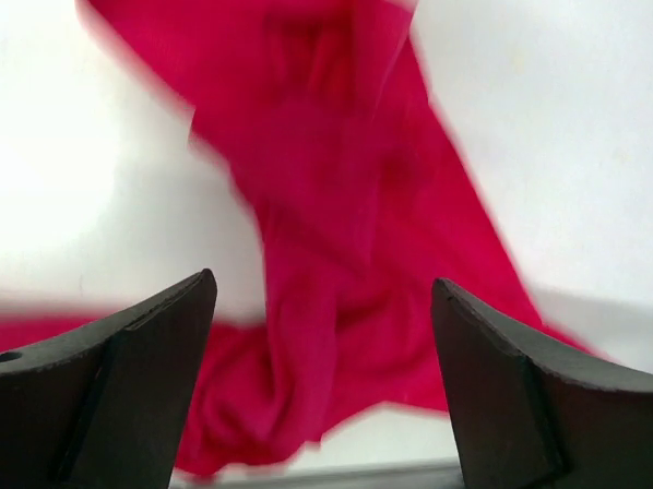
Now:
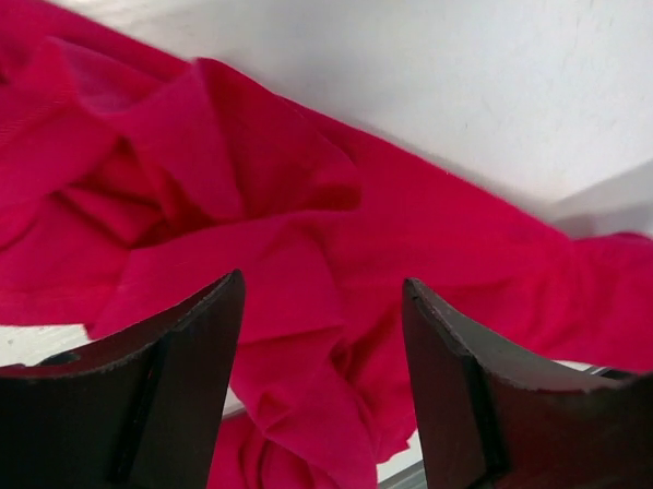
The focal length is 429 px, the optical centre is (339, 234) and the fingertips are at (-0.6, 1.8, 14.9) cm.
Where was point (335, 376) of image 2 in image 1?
[334, 315]
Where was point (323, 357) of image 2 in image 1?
[333, 292]
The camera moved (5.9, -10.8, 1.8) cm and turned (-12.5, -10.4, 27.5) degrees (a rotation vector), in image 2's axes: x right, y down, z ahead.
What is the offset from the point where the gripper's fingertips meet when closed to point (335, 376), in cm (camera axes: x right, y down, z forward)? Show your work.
In image 1: (334, 315)
Lens distortion: small
Without the rotation = (334, 315) rotated by (12.5, 10.4, -27.5) degrees = (426, 199)
Disparity in y = 199 - 376 = -177 px
Pixels from centre = 199 - 234 = -35 px
Depth = (focal length * move down - pixels from centre * move ahead) / disparity = (429 * (-10.8) - (-35) * 1.8) / (-177) = (-4633.2 - (-63)) / (-177) = -4570.2 / (-177) = 25.8 cm
Right of the camera = (x - centre x) * depth / focal length = (335 - 339) * 25.8 / 429 = -0.2 cm
Down from the camera = (y - centre y) * depth / focal length = (376 - 234) * 25.8 / 429 = 8.5 cm
From the fingertips = (right, down, depth) - fingertips = (-0.2, 8.5, 25.8) - (-0.6, 1.8, 14.9) = (0.4, 6.7, 10.9) cm
Between the fingers? no
